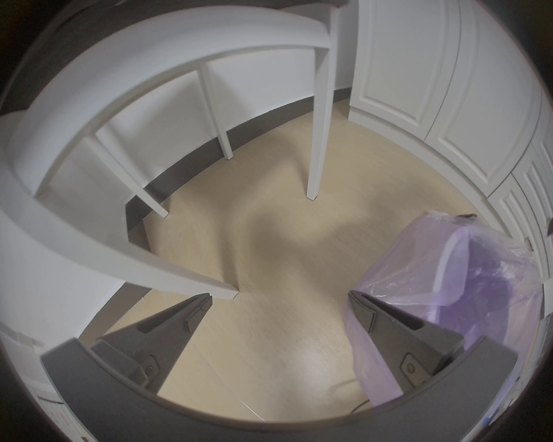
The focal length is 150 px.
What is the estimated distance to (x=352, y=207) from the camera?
1.314 ft

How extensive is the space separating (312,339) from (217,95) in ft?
2.436

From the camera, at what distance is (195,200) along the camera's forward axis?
1.531 feet

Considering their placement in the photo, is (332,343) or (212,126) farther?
(212,126)

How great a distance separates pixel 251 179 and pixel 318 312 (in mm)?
430

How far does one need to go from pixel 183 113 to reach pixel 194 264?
0.462m

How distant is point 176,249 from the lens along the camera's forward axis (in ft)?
1.258

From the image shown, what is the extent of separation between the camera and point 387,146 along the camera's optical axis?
0.541 metres

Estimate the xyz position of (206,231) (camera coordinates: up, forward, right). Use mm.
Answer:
(-28, 403, -197)

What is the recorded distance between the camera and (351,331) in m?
0.253

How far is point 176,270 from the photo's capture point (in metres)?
0.146

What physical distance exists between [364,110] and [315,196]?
585 millimetres

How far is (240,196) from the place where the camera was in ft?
1.494

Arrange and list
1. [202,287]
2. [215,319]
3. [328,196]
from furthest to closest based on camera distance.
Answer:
[328,196] > [215,319] > [202,287]

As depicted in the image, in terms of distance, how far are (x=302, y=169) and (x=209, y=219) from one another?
34.2 cm

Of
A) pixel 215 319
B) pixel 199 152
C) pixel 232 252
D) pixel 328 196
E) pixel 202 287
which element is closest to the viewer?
pixel 202 287

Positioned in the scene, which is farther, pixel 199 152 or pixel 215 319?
pixel 199 152

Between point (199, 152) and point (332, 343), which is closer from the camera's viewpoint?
point (332, 343)

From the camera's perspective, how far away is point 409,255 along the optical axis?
309mm

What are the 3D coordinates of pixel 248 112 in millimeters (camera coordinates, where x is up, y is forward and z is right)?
(445, 517, -112)

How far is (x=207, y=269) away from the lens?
34.9cm

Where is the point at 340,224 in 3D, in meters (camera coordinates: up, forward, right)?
(-0.006, 0.379, 0.170)

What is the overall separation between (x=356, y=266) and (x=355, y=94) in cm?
77.3
